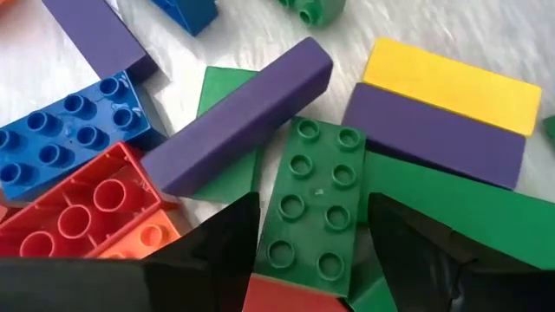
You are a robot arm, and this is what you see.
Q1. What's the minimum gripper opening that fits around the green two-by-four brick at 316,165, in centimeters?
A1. My estimate is 3.1 centimeters.

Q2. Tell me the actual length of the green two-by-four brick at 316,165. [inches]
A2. It's about 2.4 inches long.

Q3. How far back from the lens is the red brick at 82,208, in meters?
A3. The red brick at 82,208 sits about 0.110 meters away.

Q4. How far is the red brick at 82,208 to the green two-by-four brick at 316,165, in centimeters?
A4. roughly 9.4 centimeters

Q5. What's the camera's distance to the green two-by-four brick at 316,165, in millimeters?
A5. Approximately 107 millimeters.

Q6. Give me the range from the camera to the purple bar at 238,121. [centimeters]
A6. Its depth is about 9.9 centimeters.

